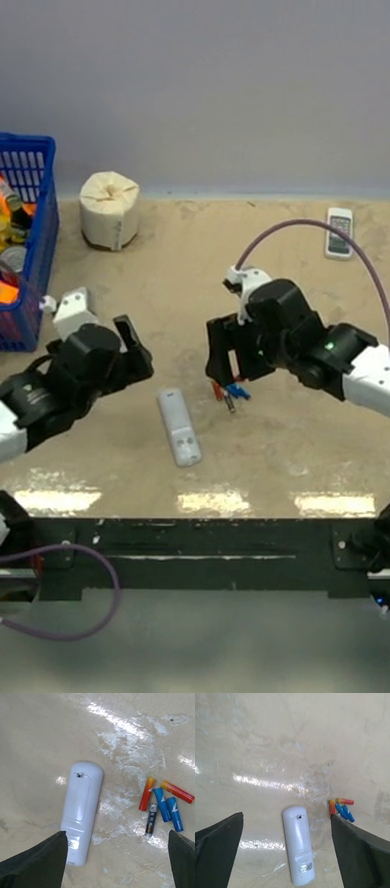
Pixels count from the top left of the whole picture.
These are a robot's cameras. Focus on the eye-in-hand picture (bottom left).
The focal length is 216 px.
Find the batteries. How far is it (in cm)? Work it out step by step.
Position in the image: (163, 806)
Edges: (157, 788), (167, 821)
Size in the image = √((167 − 157)² + (821 − 788)²) = 34 px
True size ≈ 4.3 cm
Distance = focal length × true size / size in the image = 216 × 4.3 / 34 = 27.3 cm
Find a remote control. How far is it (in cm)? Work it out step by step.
Position in the image: (81, 812)
Edges: (69, 863), (88, 762)
Size in the image = √((88 − 69)² + (863 − 762)²) = 103 px
True size ≈ 14.0 cm
Distance = focal length × true size / size in the image = 216 × 14.0 / 103 = 29.4 cm
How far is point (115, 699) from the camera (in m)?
0.28
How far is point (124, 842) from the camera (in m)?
0.29
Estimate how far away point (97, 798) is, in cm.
28.6
